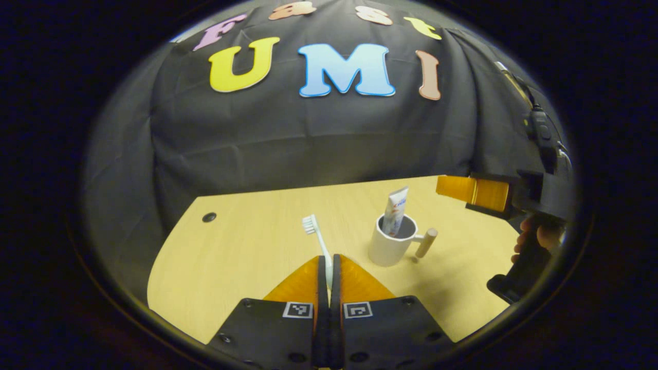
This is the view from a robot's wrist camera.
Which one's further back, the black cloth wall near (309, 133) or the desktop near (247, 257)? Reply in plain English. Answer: Of the black cloth wall near (309, 133) and the desktop near (247, 257), the more remote from the camera is the black cloth wall.
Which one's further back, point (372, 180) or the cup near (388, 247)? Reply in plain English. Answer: Of point (372, 180) and the cup near (388, 247), the more remote from the camera is point (372, 180).
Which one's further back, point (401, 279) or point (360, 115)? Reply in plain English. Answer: Of point (401, 279) and point (360, 115), the more remote from the camera is point (360, 115).
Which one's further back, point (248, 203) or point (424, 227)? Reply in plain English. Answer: Of point (248, 203) and point (424, 227), the more remote from the camera is point (248, 203).
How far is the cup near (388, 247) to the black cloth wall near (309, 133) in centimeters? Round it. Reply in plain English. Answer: Measured in 3D, the distance from the cup near (388, 247) to the black cloth wall near (309, 133) is 56cm.
